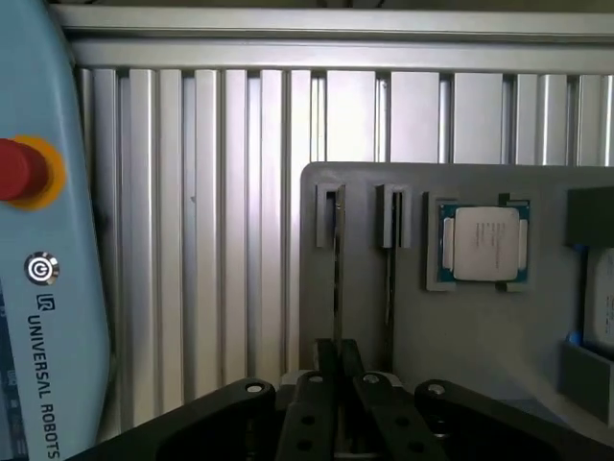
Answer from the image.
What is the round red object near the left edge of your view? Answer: An emergency stop button
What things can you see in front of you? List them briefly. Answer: Teach pendant, ribbed metal table, grey tray, processor, black gripper
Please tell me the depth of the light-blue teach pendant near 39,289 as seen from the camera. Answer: 195 millimetres.
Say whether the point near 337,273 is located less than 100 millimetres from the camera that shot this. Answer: No.
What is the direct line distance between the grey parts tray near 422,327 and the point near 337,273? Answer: 61 millimetres.
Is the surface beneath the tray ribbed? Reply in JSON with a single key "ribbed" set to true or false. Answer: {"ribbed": true}
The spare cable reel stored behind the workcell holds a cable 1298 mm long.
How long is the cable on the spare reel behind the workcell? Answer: 1298 mm
